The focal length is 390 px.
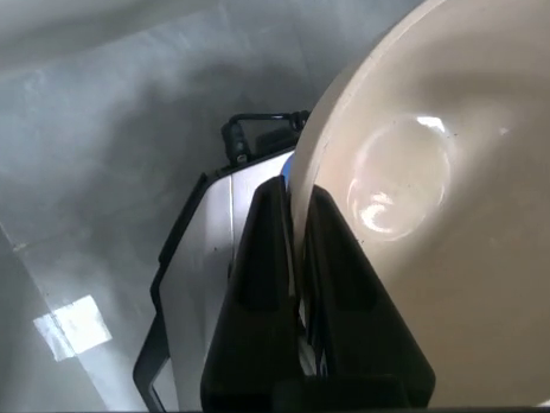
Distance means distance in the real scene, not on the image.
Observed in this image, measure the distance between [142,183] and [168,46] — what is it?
8.35 inches

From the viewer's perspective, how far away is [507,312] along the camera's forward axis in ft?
0.514

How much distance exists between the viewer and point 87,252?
24.81 inches

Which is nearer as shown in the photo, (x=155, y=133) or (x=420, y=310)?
(x=420, y=310)

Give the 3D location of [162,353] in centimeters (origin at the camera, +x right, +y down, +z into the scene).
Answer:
(-14.0, 18.3, 47.6)

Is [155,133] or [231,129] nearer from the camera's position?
[231,129]

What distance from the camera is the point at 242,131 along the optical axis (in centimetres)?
44.4

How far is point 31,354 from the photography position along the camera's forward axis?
568 mm

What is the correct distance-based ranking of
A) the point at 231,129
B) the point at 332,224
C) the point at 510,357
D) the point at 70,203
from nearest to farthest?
the point at 332,224
the point at 510,357
the point at 231,129
the point at 70,203

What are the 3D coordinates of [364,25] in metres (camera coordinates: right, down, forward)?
(0.142, -0.289, 0.625)

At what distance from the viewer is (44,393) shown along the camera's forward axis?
1.854 feet

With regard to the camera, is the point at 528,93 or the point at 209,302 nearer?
the point at 528,93

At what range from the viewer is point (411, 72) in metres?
0.140

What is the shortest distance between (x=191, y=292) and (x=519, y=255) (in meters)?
0.349

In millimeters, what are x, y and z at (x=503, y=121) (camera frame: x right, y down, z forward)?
(91, -34, 157)

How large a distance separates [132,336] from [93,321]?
7.5 centimetres

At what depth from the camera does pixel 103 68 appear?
1.834ft

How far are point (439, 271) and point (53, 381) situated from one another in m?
0.650

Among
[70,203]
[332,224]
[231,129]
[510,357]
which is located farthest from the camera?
[70,203]

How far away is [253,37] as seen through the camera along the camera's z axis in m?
0.592

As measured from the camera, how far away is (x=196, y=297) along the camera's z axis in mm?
440

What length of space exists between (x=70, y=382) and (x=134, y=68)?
0.529 metres

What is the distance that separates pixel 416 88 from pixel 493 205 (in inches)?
2.49
